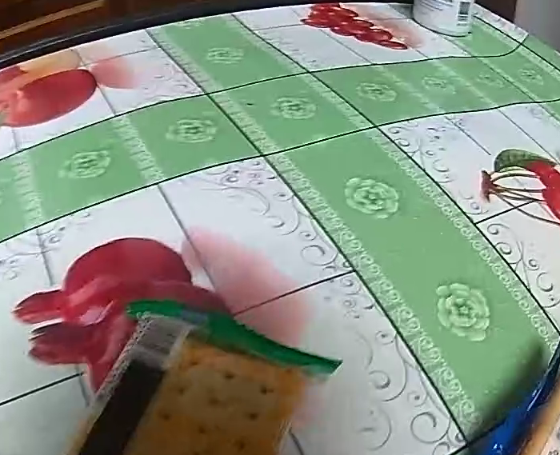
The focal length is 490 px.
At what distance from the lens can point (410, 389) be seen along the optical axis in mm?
135

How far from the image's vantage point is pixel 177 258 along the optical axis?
0.162 m

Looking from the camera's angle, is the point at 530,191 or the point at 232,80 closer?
the point at 530,191

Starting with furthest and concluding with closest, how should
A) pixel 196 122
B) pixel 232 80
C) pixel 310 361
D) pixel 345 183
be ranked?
pixel 232 80 > pixel 196 122 > pixel 345 183 > pixel 310 361

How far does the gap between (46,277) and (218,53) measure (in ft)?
0.583

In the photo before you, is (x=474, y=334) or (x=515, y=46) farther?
(x=515, y=46)

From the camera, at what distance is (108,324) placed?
0.142 meters

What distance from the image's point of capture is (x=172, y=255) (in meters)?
0.163

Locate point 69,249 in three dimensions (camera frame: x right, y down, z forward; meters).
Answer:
(-0.073, 0.006, 0.162)

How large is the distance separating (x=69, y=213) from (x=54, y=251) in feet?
0.065

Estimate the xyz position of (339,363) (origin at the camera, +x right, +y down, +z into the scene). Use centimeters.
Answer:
(1.6, 3.5, 12.7)

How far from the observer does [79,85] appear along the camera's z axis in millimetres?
245

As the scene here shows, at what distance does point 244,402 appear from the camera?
0.108m

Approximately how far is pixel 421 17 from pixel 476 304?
0.268m

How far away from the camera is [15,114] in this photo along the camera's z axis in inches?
8.92

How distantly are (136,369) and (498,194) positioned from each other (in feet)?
0.558

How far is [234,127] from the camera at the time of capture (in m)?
0.220

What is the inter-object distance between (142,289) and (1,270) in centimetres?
5.5

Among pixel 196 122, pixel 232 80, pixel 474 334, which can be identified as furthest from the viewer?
pixel 232 80

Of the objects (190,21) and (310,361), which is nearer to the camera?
(310,361)

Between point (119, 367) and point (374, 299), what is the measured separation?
8.4 cm

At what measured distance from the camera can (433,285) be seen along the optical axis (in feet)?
0.539

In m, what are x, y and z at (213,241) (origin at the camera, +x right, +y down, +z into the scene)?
(-0.023, 0.005, 0.169)
